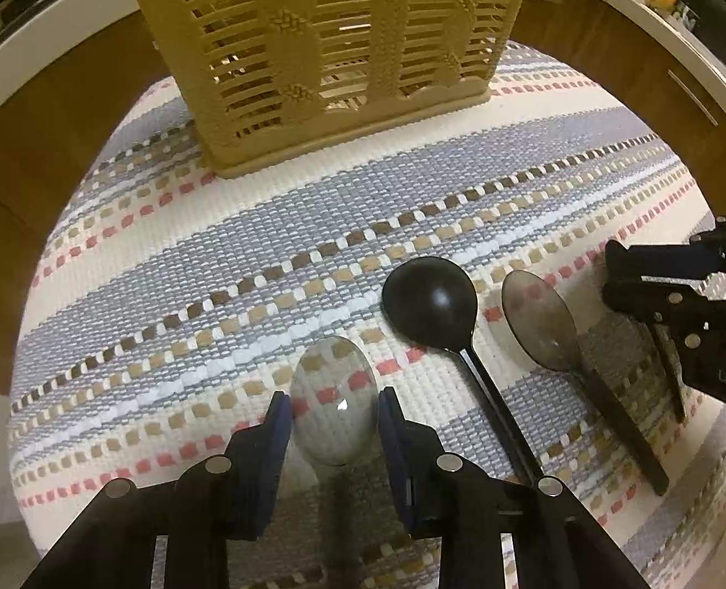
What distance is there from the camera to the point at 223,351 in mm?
131

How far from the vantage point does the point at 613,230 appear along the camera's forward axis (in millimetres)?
164

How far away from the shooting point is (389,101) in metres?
0.16

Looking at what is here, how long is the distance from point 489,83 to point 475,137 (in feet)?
0.23

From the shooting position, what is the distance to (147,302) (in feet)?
0.45

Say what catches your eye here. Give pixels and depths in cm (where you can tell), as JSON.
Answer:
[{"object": "black round ladle spoon", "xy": [430, 300], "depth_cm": 13.4}, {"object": "striped woven mat", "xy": [237, 261], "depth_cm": 14.5}, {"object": "clear spoon", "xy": [334, 393]}, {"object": "smoky grey spoon", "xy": [540, 322], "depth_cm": 13.0}, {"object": "tan slotted utensil basket", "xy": [325, 47], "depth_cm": 11.4}]

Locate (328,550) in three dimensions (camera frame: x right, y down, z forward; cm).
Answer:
(-1.2, 10.1, 10.6)

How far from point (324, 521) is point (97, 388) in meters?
0.12

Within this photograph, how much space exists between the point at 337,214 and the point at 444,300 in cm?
6.3

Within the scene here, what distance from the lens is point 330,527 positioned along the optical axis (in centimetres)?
11.0

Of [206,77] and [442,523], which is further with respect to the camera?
[206,77]

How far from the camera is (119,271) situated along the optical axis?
0.461 ft

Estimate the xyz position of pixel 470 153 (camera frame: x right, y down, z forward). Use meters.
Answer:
(0.061, -0.080, 0.173)

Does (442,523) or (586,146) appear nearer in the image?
(442,523)

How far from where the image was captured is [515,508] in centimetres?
6.1

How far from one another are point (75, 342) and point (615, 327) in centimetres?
28.3

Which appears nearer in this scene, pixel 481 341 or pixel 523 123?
pixel 481 341

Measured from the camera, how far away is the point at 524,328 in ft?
0.42
